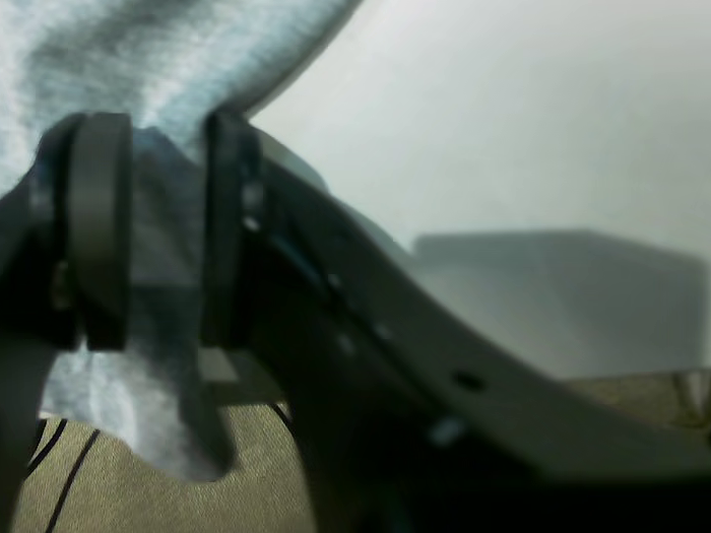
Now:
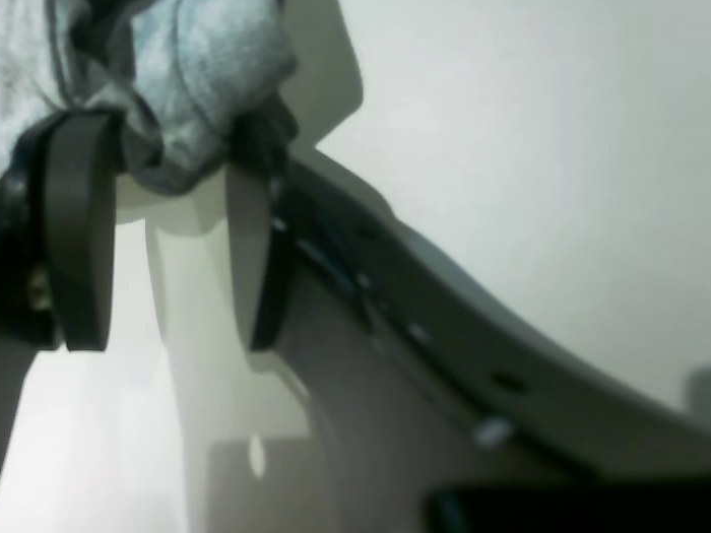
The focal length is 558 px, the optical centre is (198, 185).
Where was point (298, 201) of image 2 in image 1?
on the gripper
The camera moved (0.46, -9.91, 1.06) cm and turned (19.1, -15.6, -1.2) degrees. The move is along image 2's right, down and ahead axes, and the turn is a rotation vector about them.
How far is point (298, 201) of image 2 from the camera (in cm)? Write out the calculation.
In image 1: it moves with the camera, so can't triangulate
Estimated depth ≈ 8.3 cm
